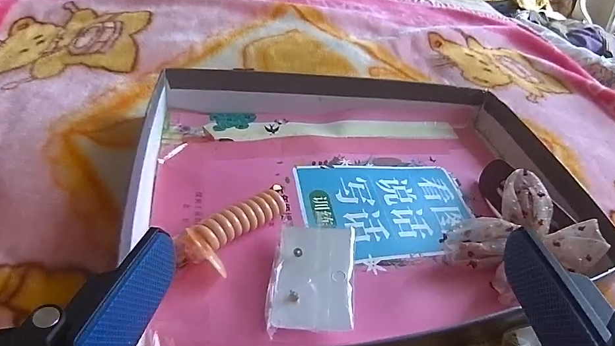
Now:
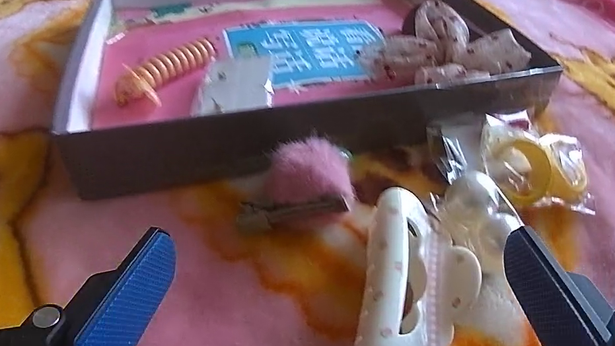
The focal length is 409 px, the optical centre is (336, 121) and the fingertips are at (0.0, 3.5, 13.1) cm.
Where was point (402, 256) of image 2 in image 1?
out of view
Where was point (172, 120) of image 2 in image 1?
out of view
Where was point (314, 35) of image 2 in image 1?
[391, 188]
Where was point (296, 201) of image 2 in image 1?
out of view
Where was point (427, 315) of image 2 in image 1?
out of view
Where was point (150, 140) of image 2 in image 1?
out of view
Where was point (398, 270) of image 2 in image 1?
out of view
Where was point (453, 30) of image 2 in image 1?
[539, 209]
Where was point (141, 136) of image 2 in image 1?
out of view
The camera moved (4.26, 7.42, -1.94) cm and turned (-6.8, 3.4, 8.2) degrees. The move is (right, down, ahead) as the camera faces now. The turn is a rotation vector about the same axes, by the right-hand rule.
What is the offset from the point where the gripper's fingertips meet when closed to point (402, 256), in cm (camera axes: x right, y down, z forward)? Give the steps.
In image 1: out of view, so can't triangulate
Depth ~ 14.1 cm
Right of the camera ~ 2.4 cm
Down from the camera ~ 4.9 cm
Offset = (right, down, depth) - fingertips = (2.4, 4.9, 14.1) - (0.0, 3.5, 13.1) = (2.4, 1.4, 1.0) cm
Between the fingers? maybe
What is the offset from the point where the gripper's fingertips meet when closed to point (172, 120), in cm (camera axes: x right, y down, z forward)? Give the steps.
In image 1: out of view, so can't triangulate
Depth ~ 15.7 cm
Right of the camera ~ -6.7 cm
Down from the camera ~ 0.0 cm
Offset = (right, down, depth) - fingertips = (-6.7, 0.0, 15.7) - (0.0, 3.5, 13.1) = (-6.7, -3.5, 2.6) cm
Between the fingers? no
